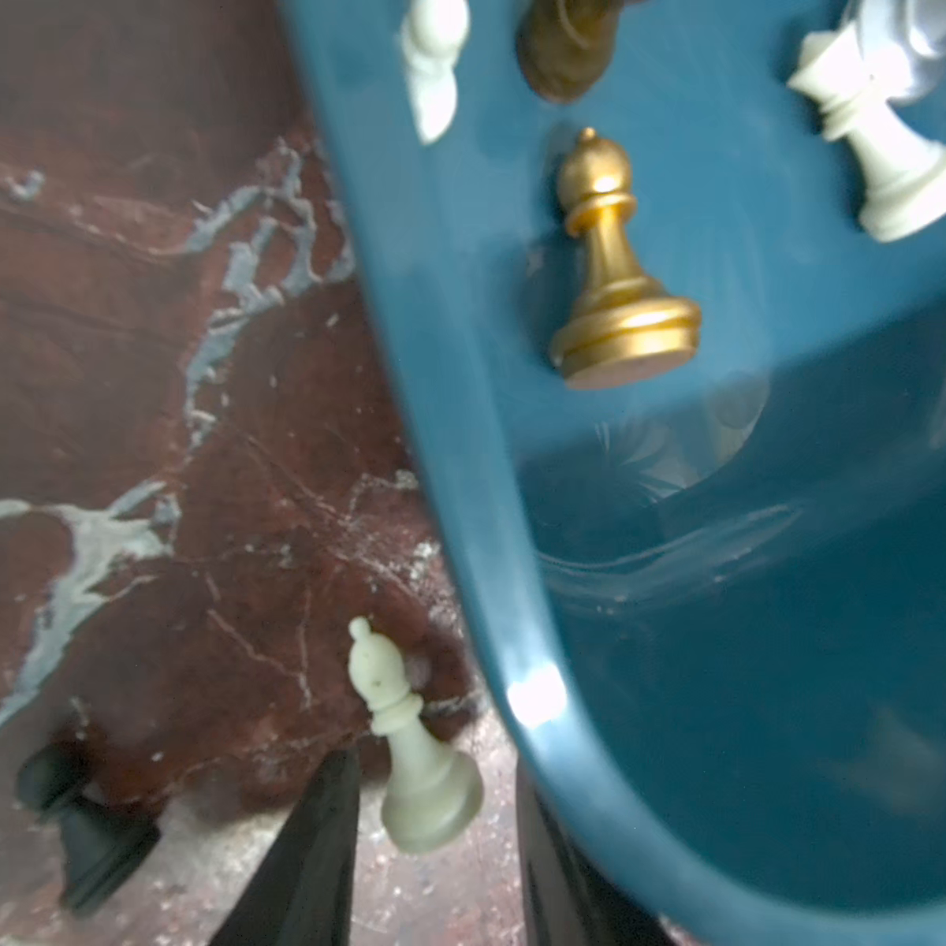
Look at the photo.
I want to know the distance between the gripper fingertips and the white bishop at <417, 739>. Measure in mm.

around 6 mm

